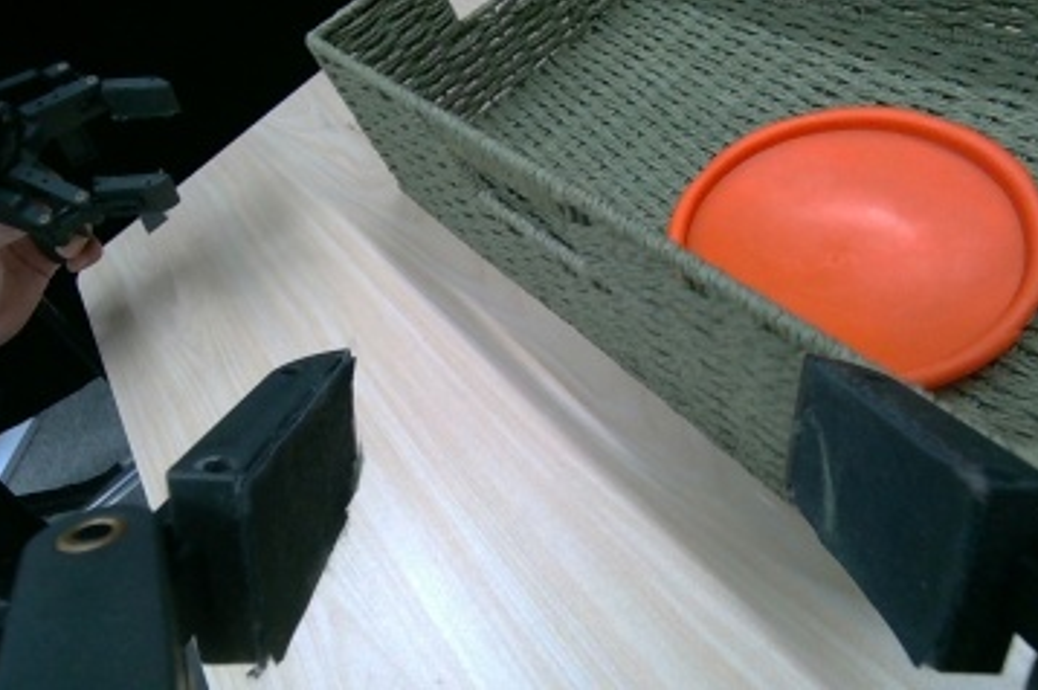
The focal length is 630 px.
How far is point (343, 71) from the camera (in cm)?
33.2
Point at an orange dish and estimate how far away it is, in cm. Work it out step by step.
Location: (865, 233)
Edge pixels: (743, 138), (1034, 312)
Apparent span = sqrt((1034 - 743)^2 + (312 - 138)^2) = 339 px
True span ≈ 13.8 cm
Depth = focal length * true span / apparent span = 630 * 13.8 / 339 = 25.6 cm
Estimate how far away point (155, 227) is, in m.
0.551
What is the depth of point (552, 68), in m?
0.449
